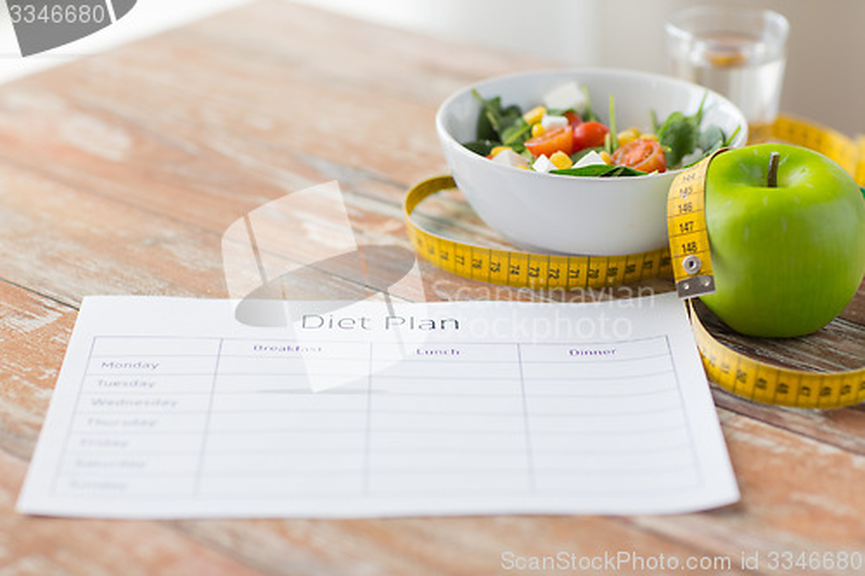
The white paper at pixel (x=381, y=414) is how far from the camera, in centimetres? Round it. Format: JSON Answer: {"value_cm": 64}
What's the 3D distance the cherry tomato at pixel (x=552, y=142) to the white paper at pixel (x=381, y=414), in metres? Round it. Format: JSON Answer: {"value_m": 0.20}
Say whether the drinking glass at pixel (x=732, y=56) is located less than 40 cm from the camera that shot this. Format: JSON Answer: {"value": false}
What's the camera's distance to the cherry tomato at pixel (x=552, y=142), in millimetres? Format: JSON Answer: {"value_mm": 760}
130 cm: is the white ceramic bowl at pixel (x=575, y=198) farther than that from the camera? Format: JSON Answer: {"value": false}
